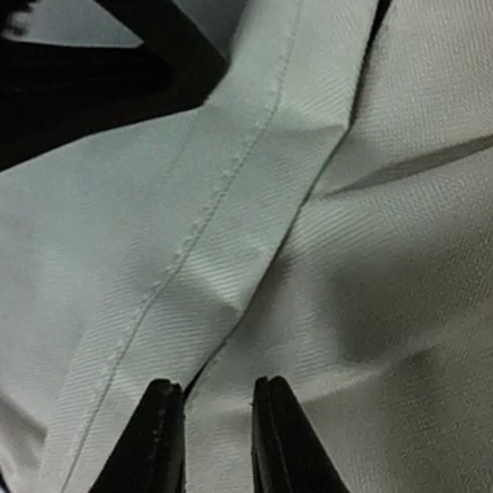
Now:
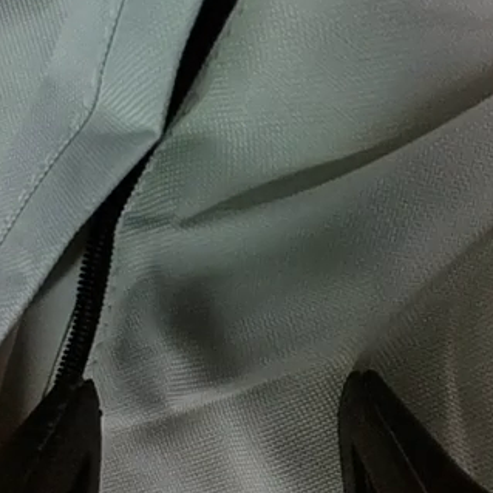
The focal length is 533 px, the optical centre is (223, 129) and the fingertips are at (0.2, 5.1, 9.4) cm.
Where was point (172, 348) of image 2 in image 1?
[310, 331]
